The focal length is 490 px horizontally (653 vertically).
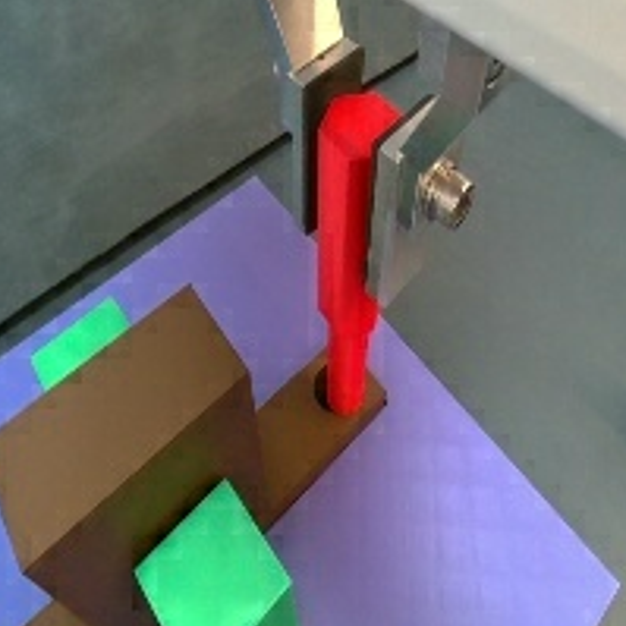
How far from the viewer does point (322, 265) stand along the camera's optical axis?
0.161 metres

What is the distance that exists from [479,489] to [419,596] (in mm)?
42

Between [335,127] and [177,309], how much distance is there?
0.058 m

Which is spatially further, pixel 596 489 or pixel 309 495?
pixel 596 489

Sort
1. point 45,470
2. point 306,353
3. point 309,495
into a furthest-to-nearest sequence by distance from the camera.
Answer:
point 306,353
point 309,495
point 45,470

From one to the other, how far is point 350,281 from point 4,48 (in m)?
0.269

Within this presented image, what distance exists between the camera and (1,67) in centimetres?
30.0

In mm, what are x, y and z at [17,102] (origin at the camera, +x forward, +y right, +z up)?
(304, -180, 96)

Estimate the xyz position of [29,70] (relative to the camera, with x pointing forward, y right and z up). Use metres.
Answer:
(0.307, -0.173, 0.111)

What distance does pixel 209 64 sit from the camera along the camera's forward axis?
0.357 meters

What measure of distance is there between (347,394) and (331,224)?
60 millimetres

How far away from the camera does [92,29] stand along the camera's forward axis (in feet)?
1.058

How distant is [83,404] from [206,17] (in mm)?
289

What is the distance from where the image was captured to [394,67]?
0.440 metres

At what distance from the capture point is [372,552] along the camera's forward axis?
18.3cm

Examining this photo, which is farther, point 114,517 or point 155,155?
point 155,155

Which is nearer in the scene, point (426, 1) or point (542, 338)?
point (426, 1)

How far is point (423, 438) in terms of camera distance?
20.5 cm

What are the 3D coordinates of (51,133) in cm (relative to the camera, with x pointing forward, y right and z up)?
(31.3, -16.3, 8.4)

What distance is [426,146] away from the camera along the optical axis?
11.2 centimetres

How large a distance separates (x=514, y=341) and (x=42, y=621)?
259 millimetres

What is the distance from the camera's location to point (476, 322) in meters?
0.302

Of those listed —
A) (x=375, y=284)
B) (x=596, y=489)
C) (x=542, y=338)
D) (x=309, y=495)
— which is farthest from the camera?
(x=542, y=338)
